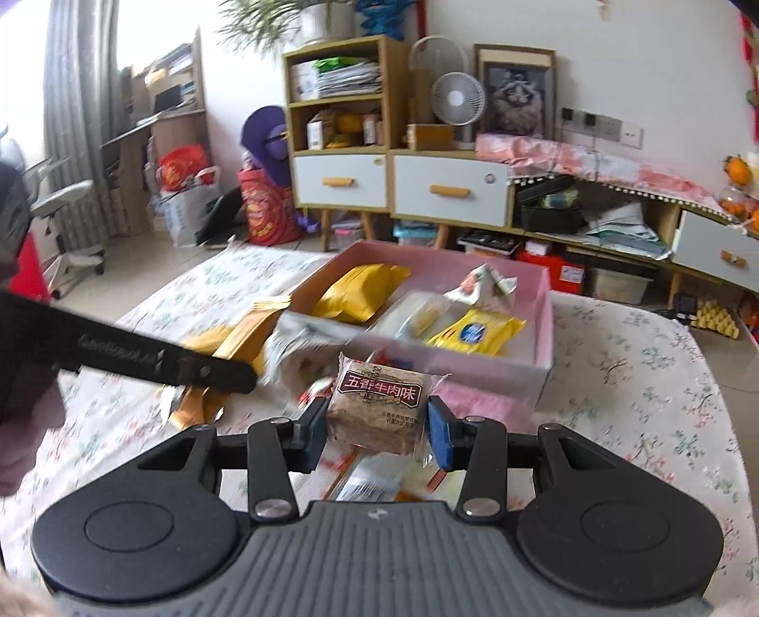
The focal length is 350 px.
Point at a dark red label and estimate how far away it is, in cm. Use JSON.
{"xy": [354, 382], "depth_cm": 13.1}
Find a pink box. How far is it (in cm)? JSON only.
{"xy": [436, 271], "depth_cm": 44.1}
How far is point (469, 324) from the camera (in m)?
0.323
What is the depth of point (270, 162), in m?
1.244
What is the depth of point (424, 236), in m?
1.182
